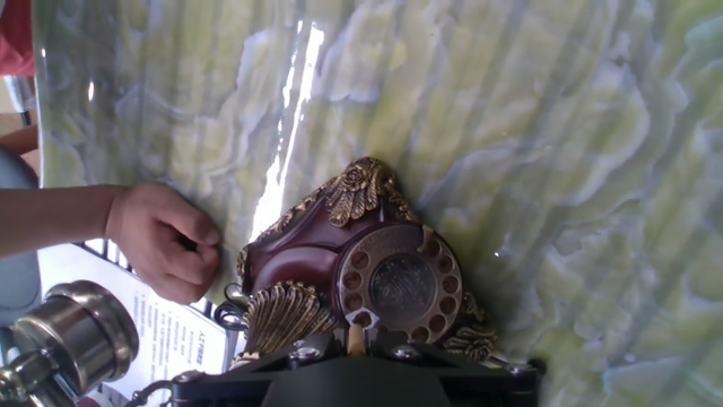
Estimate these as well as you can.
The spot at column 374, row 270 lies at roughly 325mm from the camera.
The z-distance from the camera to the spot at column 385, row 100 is 381mm.
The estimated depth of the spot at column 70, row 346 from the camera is 237mm.
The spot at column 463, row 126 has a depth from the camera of 360mm.
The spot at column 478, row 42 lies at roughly 338mm from the camera.
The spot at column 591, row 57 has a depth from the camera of 311mm.
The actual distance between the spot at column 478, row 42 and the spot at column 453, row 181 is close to 99mm.
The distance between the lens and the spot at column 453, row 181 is 377mm.
